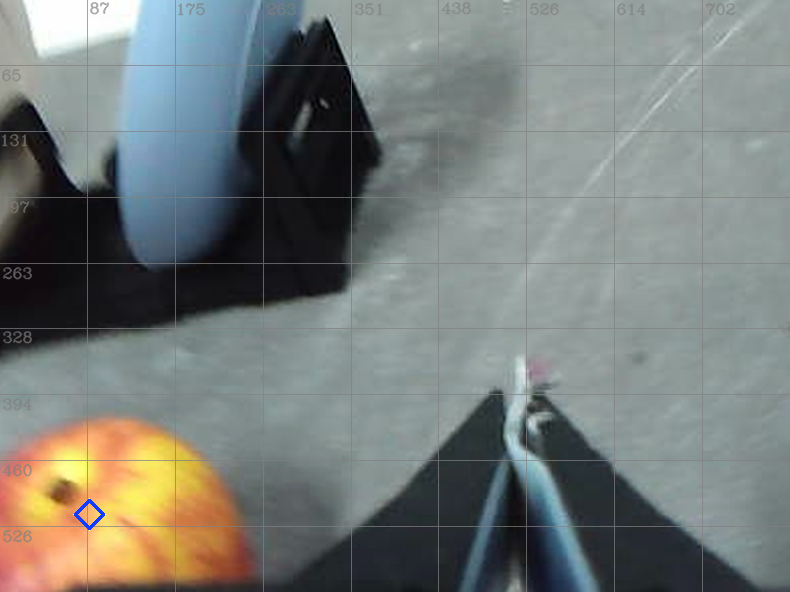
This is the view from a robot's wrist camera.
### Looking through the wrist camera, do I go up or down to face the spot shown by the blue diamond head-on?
down

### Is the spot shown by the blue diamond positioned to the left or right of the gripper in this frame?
left

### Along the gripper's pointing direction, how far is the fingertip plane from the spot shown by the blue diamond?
0.070 m

